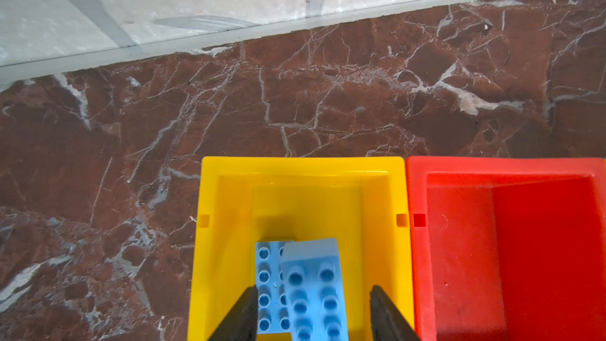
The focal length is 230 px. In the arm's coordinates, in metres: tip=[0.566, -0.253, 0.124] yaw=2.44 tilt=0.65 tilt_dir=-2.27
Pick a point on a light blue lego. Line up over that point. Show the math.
Light blue lego: at (311, 269)
Going straight down, the gripper lands at: (312, 282)
Error right in the image ≈ 0.000 m
Error up in the image ≈ 0.006 m
Image right, in the arm's axes = (cos(yaw), sin(yaw)) = (cos(2.44), sin(2.44)) = (-0.764, 0.645)
Image up, in the arm's axes = (-sin(yaw), cos(yaw)) = (-0.645, -0.764)
Move = error right × image right + error up × image up = 0.000 × (-0.764, 0.645) + 0.006 × (-0.645, -0.764) = (-0.004, -0.005) m
Target = tip + move = (0.566, -0.253) + (-0.004, -0.005) = (0.562, -0.258) m
Distance to move = √((-0.004)² + (-0.005)²) = 0.006 m
Lined up before moving (within 0.02 m)? 0.006 < 0.02, so yes
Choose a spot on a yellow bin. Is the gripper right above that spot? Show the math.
Yellow bin: at (305, 199)
Going straight down, the gripper lands at: (312, 282)
Error right in the image ≈ -0.005 m
Error up in the image ≈ 0.047 m
Image right, in the arm's axes = (cos(yaw), sin(yaw)) = (cos(2.44), sin(2.44)) = (-0.764, 0.645)
Image up, in the arm's axes = (-sin(yaw), cos(yaw)) = (-0.645, -0.764)
Move = error right × image right + error up × image up = -0.005 × (-0.764, 0.645) + 0.047 × (-0.645, -0.764) = (-0.026, -0.039) m
Target = tip + move = (0.566, -0.253) + (-0.026, -0.039) = (0.540, -0.292) m
Distance to move = √((-0.026)² + (-0.039)²) = 0.047 m
Lined up (within 0.02 m)? 0.047 ≥ 0.02, so no
